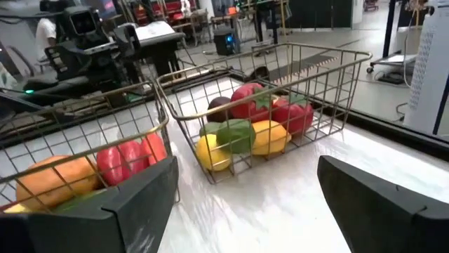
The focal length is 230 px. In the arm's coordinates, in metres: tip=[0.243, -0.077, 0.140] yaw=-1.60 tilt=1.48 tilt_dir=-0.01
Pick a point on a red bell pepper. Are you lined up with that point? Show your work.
Red bell pepper: pixel (299, 117)
Where the gripper would land, going straight down: below the picture
Error right in the picture ≈ 0.085 m
Error up in the picture ≈ 0.235 m
Picture right, in the arm's axes = (cos(yaw), sin(yaw)) = (cos(-1.60), sin(-1.60)) = (-0.029, -1.000)
Picture up, in the arm's axes = (-sin(yaw), cos(yaw)) = (1.000, -0.029)
Move = error right × picture right + error up × picture up = 0.085 × (-0.029, -1.000) + 0.235 × (1.000, -0.029) = (0.233, -0.092) m
New position = tip + move = (0.243, -0.077) + (0.233, -0.092) = (0.476, -0.169) m
Distance to move = √(0.233² + (-0.092)²) = 0.251 m
Lined up (within 0.02 m)? 0.251 ≥ 0.02, so no
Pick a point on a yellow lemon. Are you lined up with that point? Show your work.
Yellow lemon: pixel (217, 161)
Where the gripper would land, going straight down: below the picture
Error right in the picture ≈ -0.047 m
Error up in the picture ≈ 0.185 m
Picture right, in the arm's axes = (cos(yaw), sin(yaw)) = (cos(-1.60), sin(-1.60)) = (-0.029, -1.000)
Picture up, in the arm's axes = (-sin(yaw), cos(yaw)) = (1.000, -0.029)
Move = error right × picture right + error up × picture up = -0.047 × (-0.029, -1.000) + 0.185 × (1.000, -0.029) = (0.186, 0.042) m
New position = tip + move = (0.243, -0.077) + (0.186, 0.042) = (0.429, -0.035) m
Distance to move = √(0.186² + 0.042²) = 0.191 m
Lined up (within 0.02 m)? 0.191 ≥ 0.02, so no
